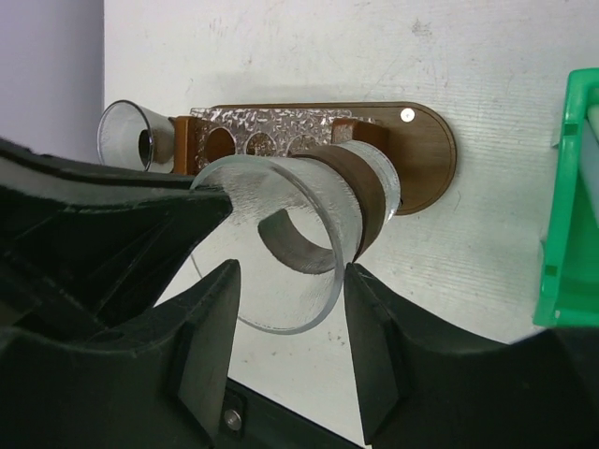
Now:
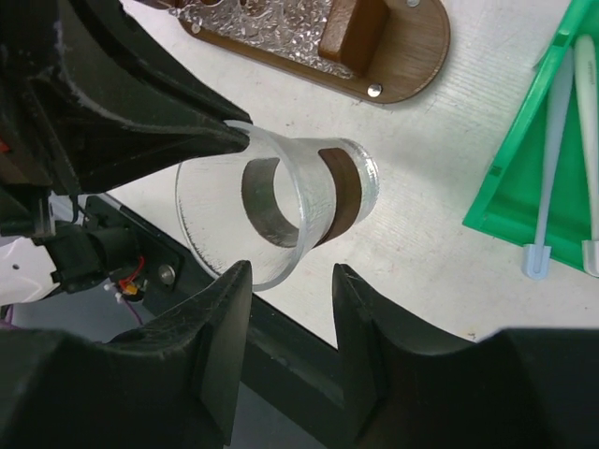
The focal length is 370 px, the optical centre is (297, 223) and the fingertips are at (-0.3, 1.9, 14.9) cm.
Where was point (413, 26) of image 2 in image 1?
[415, 139]
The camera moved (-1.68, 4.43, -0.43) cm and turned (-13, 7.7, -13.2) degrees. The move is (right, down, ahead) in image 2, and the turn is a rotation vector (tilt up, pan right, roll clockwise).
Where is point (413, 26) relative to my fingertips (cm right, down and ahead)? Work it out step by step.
In image 1: (415, 139)
Lens distortion: small
Corrected for the turn = (415, 139) rotated by (13, -7.7, 13.2) degrees = (395, 76)
Disparity in y = 76 - 26 = 50 px
Pixels from centre = 76 - 223 = -147 px
Depth = (focal length · move down - pixels from centre · move ahead) / disparity = (370 · 4.43 - (-147) · (-0.43)) / 50 = (1639.1 - 63.21) / 50 = 1575.89 / 50 = 31.5 cm
Right of the camera ≈ 10.0 cm
Down from the camera ≈ -16.9 cm
From the fingertips = (right, down, depth) - fingertips = (10.0, -16.9, 31.5) - (-0.3, 1.9, 14.9) = (10.3, -18.8, 16.6) cm
Would the fingertips close on that exact spot? no
